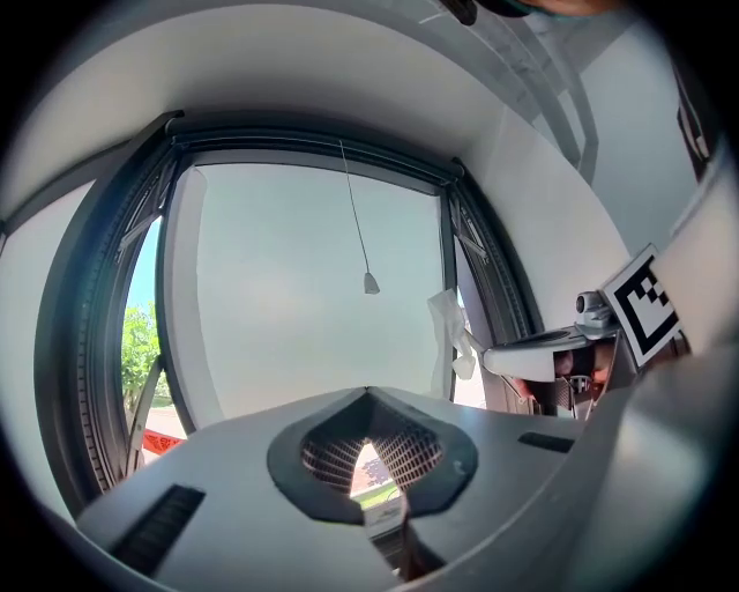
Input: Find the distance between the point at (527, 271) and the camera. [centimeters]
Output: 36 centimeters
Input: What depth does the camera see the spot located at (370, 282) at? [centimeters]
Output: 46 centimeters
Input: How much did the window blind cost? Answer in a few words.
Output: Can't tell from the photo
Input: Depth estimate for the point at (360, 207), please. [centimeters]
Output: 45 centimeters
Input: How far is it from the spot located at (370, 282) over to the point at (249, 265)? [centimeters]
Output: 29 centimeters
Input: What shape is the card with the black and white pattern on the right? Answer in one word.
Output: Square
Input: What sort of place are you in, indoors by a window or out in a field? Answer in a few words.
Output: Indoors, by a window
